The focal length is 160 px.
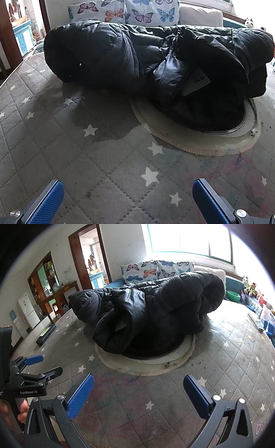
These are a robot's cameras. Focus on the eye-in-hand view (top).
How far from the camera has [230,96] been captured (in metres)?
0.20

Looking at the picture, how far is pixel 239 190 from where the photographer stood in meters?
0.17

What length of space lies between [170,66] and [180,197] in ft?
0.62

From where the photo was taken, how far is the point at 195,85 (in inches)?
9.74

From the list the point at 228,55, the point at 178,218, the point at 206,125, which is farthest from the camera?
the point at 206,125

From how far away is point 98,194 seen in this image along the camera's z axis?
0.553 feet

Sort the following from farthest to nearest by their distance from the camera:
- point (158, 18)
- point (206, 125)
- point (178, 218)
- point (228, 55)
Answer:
point (158, 18), point (206, 125), point (228, 55), point (178, 218)

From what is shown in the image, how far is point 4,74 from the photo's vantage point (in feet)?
5.38

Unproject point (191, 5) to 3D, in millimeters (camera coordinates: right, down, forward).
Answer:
(647, -1261, 1431)

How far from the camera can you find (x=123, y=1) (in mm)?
1321

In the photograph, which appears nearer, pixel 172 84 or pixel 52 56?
pixel 172 84

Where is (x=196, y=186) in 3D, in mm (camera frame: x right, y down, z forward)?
(45, 54, 100)

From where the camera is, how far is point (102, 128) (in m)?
0.24

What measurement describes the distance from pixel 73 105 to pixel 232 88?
27.7 centimetres

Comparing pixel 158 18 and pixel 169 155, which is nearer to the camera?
pixel 169 155

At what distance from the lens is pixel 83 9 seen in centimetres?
128.2

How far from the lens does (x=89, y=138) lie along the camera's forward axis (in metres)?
0.23

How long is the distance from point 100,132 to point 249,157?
259mm

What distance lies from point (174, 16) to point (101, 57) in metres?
1.61

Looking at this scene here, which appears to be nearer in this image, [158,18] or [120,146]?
[120,146]

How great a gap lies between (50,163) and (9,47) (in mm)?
2315

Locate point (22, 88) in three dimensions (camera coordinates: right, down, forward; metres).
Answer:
(-0.317, -0.079, 0.343)

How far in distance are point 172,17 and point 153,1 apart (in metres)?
0.27
